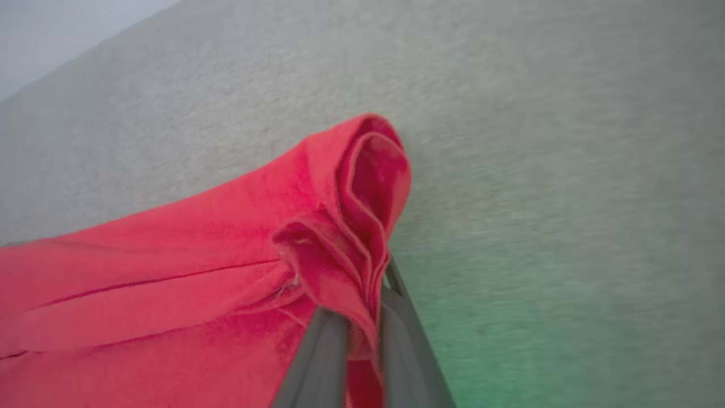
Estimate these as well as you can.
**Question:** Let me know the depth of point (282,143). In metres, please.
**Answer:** Estimated at 0.154 m.

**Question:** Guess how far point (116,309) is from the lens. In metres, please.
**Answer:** 0.141 m.

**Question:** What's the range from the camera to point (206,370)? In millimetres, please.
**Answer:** 125 mm or so.

